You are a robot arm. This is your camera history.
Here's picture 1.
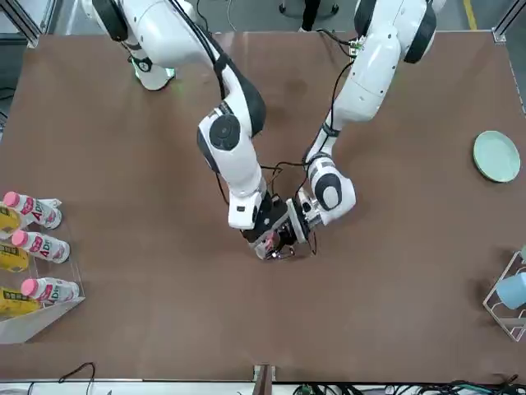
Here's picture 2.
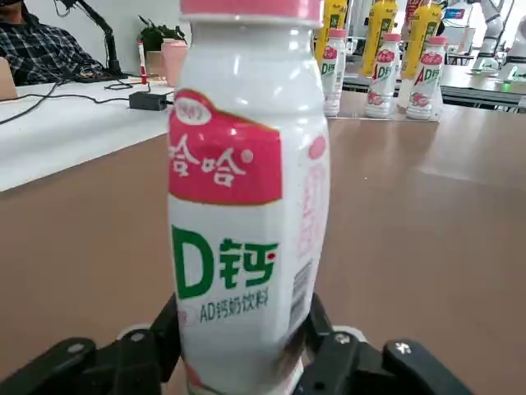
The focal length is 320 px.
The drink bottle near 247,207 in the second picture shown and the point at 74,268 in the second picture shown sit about 233 mm from each other.
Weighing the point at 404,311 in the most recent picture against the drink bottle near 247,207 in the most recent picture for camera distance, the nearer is the drink bottle near 247,207 in the most recent picture.
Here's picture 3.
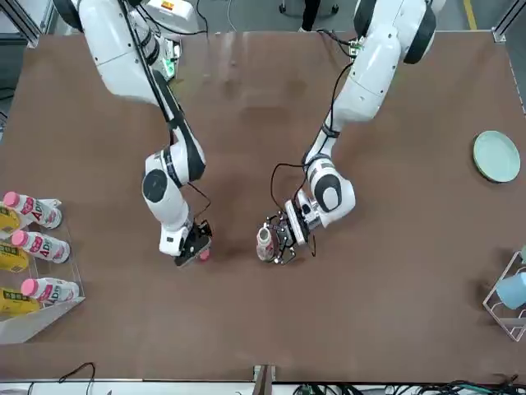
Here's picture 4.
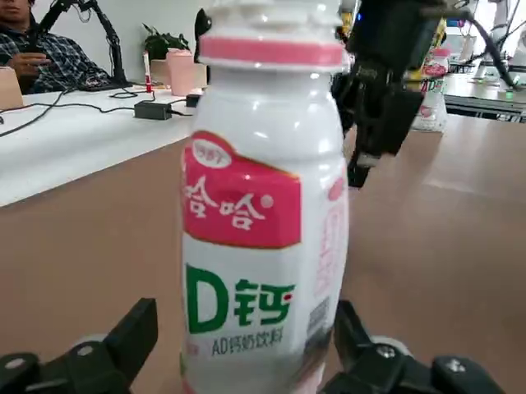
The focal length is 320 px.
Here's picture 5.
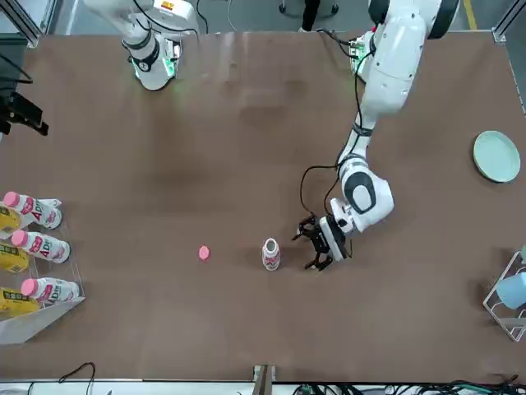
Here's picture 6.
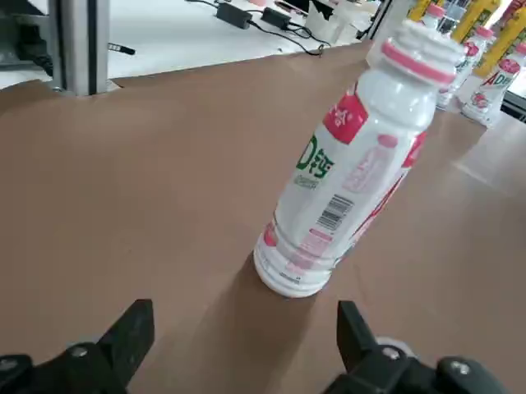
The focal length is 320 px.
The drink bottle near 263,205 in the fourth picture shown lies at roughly 82 mm from the camera.
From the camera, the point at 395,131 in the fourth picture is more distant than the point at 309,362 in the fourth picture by 133 mm.
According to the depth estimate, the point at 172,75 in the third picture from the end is 1119 mm from the camera.
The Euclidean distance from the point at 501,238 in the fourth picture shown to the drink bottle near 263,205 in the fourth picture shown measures 394 mm.
